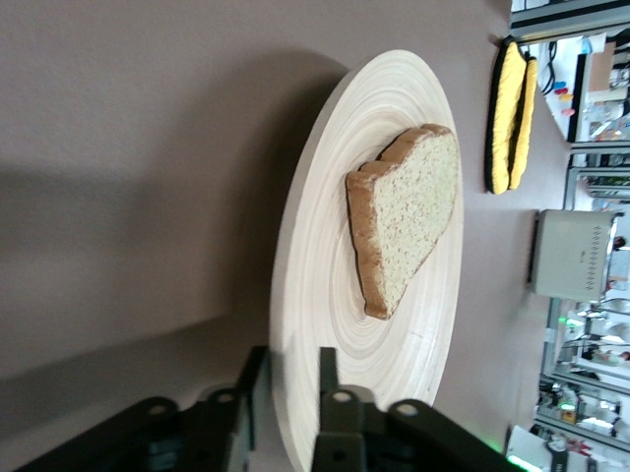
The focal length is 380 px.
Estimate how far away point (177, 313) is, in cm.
18.3
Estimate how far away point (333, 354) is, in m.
0.153
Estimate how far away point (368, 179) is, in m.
0.223
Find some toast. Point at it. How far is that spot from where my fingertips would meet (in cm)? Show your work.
Where the fingertips would meet: at (294, 384), depth: about 16.4 cm
Toast: at (408, 220), depth: about 27.5 cm
Ahead = object depth - fingertip depth = 27.5 - 16.4 = 11.1 cm
Right of the fingertips: about 7.5 cm
Down from the fingertips: about -7.6 cm
Distance = sqrt(ahead^2 + right^2 + down^2) = sqrt(11.1^2 + 7.5^2 + (-7.6)^2) = 15.4 cm
